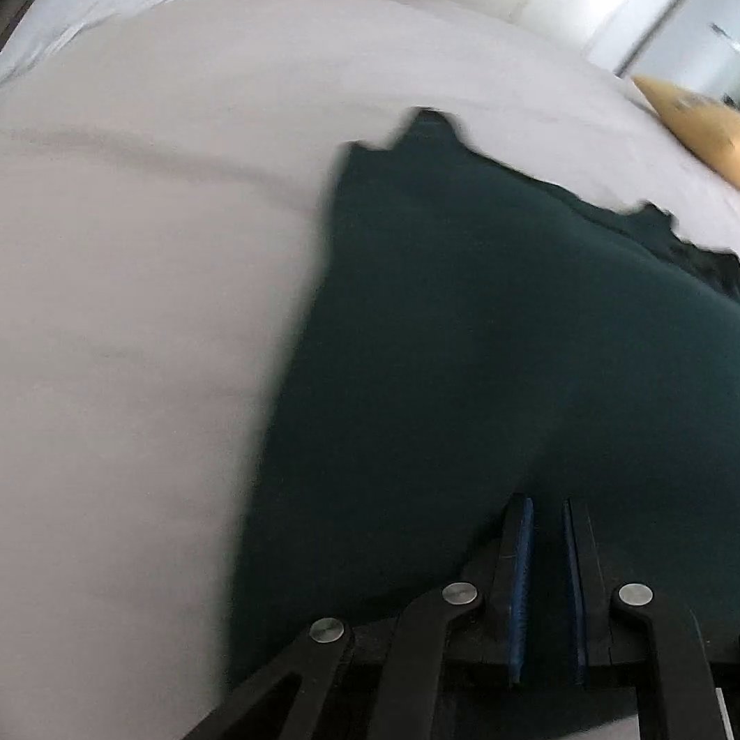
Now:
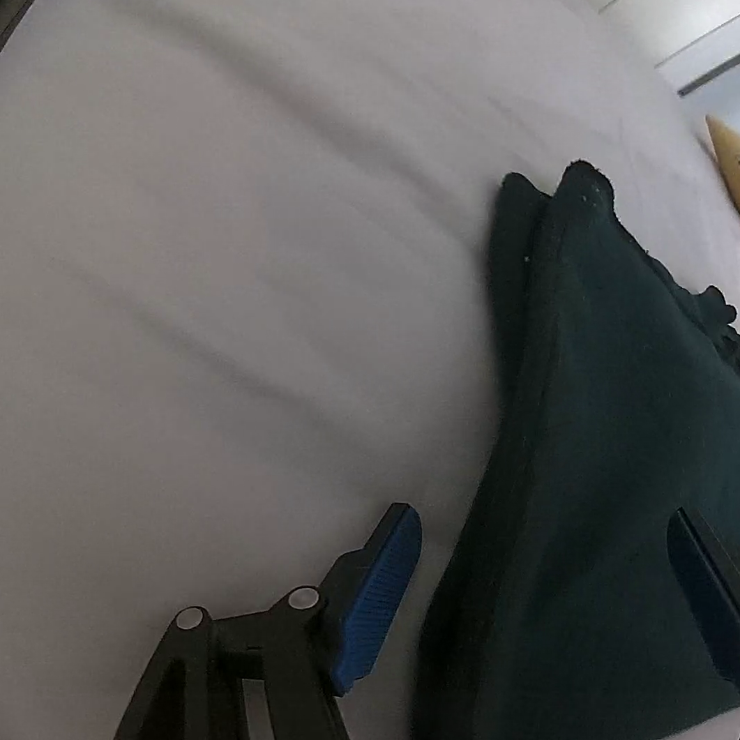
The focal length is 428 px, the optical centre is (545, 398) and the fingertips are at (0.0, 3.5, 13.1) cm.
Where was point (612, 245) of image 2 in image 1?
[460, 169]
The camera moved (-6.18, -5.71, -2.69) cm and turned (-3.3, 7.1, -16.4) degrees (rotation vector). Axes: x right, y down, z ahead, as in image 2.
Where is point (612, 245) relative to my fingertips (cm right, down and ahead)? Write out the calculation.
Match in image 1: (460, 169)
Lens distortion: too large to triangulate
Depth by eye ≈ 20.5 cm
Right of the camera ≈ 3.4 cm
Down from the camera ≈ -7.7 cm
From the fingertips = (right, down, depth) − fingertips = (3.4, -7.7, 20.5) − (0.0, 3.5, 13.1) = (3.4, -11.2, 7.4) cm
If I closed now, would that point be between the fingertips? no
